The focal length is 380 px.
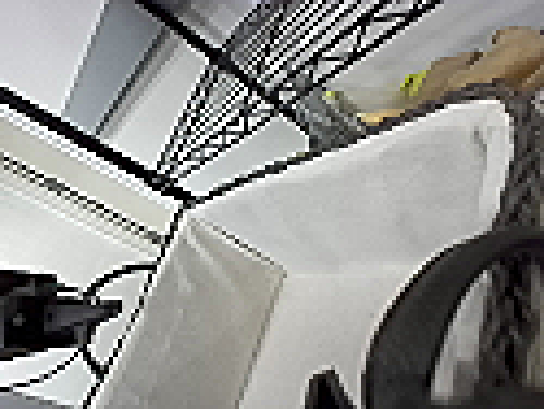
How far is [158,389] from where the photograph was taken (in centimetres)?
37.8

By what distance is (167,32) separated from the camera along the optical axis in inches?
26.92

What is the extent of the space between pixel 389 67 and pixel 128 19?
18.16 inches

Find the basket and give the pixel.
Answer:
(367,241)

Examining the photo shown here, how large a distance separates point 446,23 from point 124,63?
1.989 ft

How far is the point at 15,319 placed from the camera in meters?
0.337

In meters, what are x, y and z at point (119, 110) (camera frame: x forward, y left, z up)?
(0.924, 0.364, 0.224)

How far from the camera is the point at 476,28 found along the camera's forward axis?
488 millimetres

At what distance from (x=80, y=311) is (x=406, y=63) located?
53.6 centimetres

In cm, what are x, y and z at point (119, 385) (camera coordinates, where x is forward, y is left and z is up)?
(36.0, 14.3, -17.0)

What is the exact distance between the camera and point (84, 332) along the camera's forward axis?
36.0cm

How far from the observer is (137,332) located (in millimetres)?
381

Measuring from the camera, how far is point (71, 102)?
3.186ft

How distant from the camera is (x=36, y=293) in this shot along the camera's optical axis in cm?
37.0
